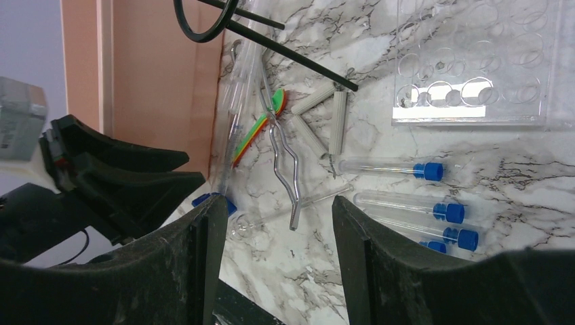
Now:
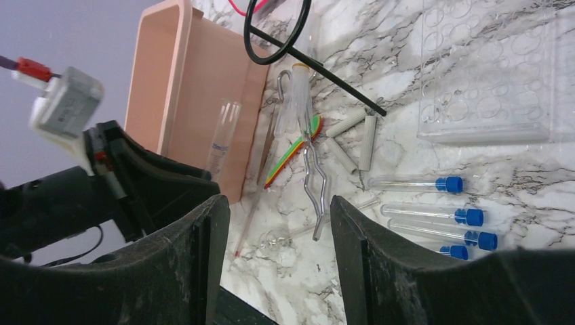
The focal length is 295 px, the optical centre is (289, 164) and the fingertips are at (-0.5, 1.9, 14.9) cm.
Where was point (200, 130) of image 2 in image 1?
[149, 110]
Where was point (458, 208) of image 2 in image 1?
[437, 203]
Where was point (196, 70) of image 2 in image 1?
[132, 40]
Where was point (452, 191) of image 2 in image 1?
[431, 180]
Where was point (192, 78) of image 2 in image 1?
[130, 49]
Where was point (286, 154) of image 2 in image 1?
[251, 131]
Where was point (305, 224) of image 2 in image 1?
[276, 208]
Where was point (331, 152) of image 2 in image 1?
[298, 131]
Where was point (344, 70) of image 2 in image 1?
[308, 32]
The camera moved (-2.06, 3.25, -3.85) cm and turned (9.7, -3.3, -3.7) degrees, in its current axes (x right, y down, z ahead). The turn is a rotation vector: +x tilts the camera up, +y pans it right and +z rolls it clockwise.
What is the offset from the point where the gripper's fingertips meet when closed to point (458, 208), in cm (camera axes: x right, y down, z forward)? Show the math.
In image 1: (437, 203)
Lens distortion: small
Without the rotation = (437, 203) rotated by (-9.7, 3.3, 3.7) degrees = (461, 269)
Disparity in y = 269 - 208 = 61 px
Pixels from centre = 269 - 164 = 105 px
Depth = (focal length * move down - pixels from centre * move ahead) / disparity = (295 * 3.25 - 105 * (-3.85)) / 61 = (958.75 - (-404.25)) / 61 = 1363 / 61 = 22.3 cm
Right of the camera = (x - centre x) * depth / focal length = (458 - 289) * 22.3 / 295 = 12.8 cm
Down from the camera = (y - centre y) * depth / focal length = (208 - 164) * 22.3 / 295 = 3.3 cm
Offset = (right, down, depth) - fingertips = (12.8, 3.3, 22.3) - (-0.5, 1.9, 14.9) = (13.3, 1.4, 7.4) cm
Would the fingertips close on that exact spot? no
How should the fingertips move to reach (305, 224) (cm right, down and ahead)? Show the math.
In image 1: (276, 208)
Lens distortion: small
Without the rotation = (276, 208) rotated by (-9.7, 3.3, 3.7) degrees = (288, 260)
Disparity in y = 260 - 224 = 36 px
Pixels from centre = 260 - 164 = 96 px
Depth = (focal length * move down - pixels from centre * move ahead) / disparity = (295 * 3.25 - 96 * (-3.85)) / 36 = (958.75 - (-369.6)) / 36 = 1328.35 / 36 = 36.9 cm
Right of the camera = (x - centre x) * depth / focal length = (305 - 289) * 36.9 / 295 = 2.0 cm
Down from the camera = (y - centre y) * depth / focal length = (224 - 164) * 36.9 / 295 = 7.5 cm
Offset = (right, down, depth) - fingertips = (2.0, 7.5, 36.9) - (-0.5, 1.9, 14.9) = (2.5, 5.6, 22.0) cm
Would the fingertips close on that exact spot? no
